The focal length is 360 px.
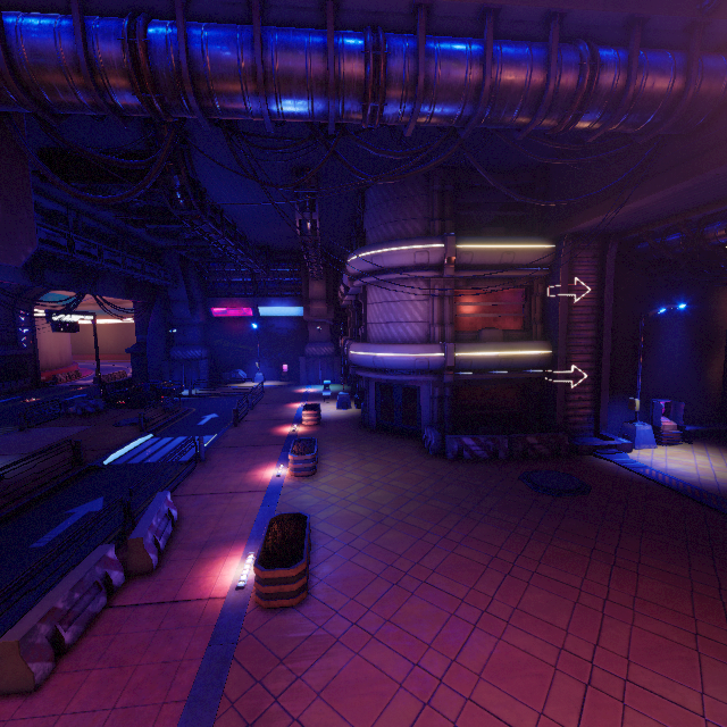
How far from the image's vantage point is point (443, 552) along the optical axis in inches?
347

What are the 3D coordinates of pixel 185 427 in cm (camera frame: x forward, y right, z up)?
(2152, -1052, -380)

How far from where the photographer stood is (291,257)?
34.2m

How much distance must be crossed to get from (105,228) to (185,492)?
21.3 metres

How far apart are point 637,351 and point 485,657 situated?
16321mm

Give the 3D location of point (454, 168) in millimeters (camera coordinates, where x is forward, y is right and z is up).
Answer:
(16750, 4214, 8977)

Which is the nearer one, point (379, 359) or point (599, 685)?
point (599, 685)

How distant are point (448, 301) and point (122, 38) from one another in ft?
43.8

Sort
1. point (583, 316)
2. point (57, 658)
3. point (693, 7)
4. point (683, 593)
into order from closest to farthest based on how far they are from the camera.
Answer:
point (57, 658), point (683, 593), point (693, 7), point (583, 316)

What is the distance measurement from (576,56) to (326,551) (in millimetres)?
13091

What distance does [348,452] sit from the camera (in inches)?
632

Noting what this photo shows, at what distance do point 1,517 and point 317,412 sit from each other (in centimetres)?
1290

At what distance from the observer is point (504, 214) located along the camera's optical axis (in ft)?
55.6

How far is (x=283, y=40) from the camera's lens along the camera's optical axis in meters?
7.75

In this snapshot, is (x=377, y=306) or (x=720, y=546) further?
(x=377, y=306)

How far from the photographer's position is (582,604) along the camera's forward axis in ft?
23.2

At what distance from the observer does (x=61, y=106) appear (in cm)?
815

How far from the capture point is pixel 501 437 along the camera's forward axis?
49.2 feet

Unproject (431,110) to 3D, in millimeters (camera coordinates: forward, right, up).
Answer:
(8688, 1615, 6041)

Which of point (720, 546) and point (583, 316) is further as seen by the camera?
point (583, 316)

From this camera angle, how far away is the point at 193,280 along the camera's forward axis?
33.6m

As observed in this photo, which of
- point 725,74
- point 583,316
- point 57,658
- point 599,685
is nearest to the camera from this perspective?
point 599,685

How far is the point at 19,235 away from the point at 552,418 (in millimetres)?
20560
